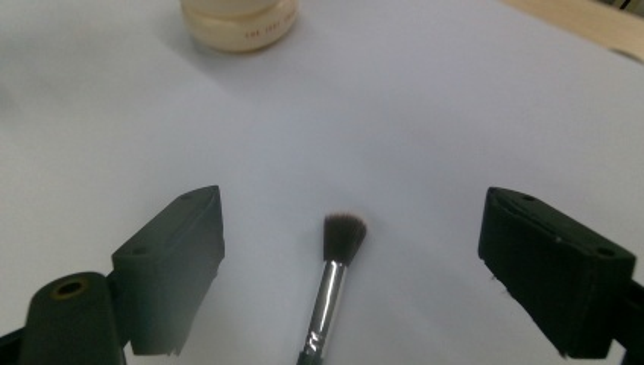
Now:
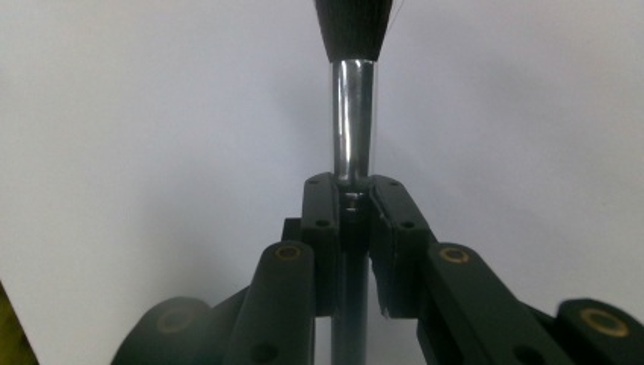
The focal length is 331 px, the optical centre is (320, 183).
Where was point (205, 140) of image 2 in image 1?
hidden
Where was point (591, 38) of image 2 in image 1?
[472, 184]
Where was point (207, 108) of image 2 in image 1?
hidden
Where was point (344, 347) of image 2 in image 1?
out of view
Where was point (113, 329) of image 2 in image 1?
out of view
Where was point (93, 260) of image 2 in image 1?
out of view
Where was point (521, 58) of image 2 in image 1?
[426, 198]
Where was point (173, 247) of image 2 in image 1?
out of view
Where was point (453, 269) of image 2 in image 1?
on the gripper
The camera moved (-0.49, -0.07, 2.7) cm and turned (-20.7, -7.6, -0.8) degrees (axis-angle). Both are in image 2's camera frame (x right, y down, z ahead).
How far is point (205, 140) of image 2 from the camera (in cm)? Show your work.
Match in image 1: hidden, so can't triangulate
Estimated depth: about 17.8 cm
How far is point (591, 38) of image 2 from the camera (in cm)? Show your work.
Match in image 1: (472, 184)
Lens distortion: small
Without the rotation = (472, 184) rotated by (20.7, 7.6, 0.8) degrees = (543, 57)
Disparity in x = 543 - 591 = -48 px
Pixels from centre = 543 - 320 = 223 px
Depth = (focal length * move right - pixels from centre * move ahead) / disparity = (331 * (-0.49) - 223 * 2.7) / (-48) = (-162.19 - 602.1) / (-48) = -764.29 / (-48) = 15.9 cm
